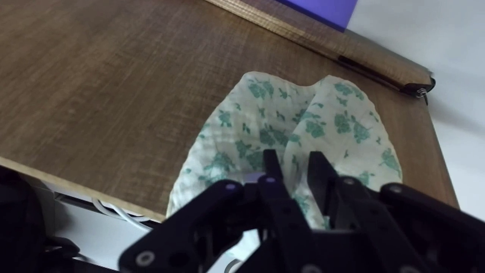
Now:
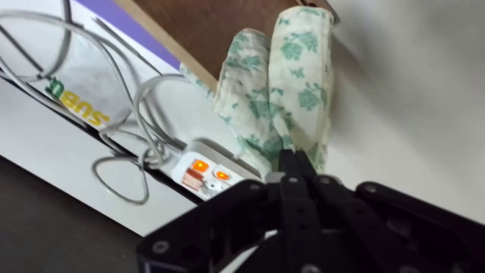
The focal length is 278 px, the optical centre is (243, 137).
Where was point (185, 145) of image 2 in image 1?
hidden
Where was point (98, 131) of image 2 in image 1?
hidden
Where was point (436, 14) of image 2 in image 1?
out of view
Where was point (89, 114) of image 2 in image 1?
hidden
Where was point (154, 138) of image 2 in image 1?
hidden
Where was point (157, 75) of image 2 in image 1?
hidden
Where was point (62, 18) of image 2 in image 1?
hidden
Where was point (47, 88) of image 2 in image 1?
hidden
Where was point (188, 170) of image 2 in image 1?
hidden
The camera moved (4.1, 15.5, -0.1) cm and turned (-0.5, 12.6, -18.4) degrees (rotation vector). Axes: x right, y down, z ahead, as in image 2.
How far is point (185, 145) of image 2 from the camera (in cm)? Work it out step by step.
Match in image 1: hidden, so can't triangulate
Estimated depth ~ 49.4 cm
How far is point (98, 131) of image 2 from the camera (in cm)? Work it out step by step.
Match in image 1: hidden, so can't triangulate
Estimated depth ~ 48.7 cm
